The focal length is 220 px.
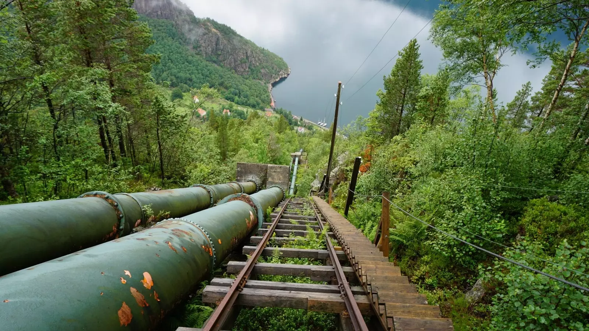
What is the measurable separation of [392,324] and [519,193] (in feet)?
17.7

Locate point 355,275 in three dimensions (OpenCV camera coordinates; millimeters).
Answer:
(1079, 1947, 3947)

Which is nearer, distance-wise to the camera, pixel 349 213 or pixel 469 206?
pixel 469 206

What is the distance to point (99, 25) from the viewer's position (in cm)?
1076

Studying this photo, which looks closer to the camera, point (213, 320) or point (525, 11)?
point (213, 320)

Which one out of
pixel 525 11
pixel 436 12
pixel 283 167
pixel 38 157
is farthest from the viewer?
pixel 283 167

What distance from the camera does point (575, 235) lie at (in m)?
4.11

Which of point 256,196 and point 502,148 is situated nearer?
point 502,148

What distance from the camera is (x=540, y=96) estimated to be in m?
23.3

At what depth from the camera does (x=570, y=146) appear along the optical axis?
5957 mm

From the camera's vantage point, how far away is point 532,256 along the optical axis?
2.69 m

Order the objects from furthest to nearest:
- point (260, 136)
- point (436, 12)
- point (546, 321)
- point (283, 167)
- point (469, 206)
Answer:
point (260, 136)
point (283, 167)
point (436, 12)
point (469, 206)
point (546, 321)

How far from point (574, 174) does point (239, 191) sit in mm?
11792

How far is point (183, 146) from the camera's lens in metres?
16.2

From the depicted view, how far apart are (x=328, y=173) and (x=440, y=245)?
1183cm

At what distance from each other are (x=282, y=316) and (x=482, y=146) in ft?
21.1

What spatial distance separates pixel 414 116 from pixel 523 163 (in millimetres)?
13862

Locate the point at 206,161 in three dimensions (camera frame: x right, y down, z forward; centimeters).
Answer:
(-709, -31, 1792)

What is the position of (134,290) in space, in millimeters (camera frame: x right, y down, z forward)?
(-1610, 1258, 2242)

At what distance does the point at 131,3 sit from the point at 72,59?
5.18 metres

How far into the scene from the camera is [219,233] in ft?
13.7

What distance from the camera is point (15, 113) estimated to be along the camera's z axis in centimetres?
737

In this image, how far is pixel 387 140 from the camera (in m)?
19.5
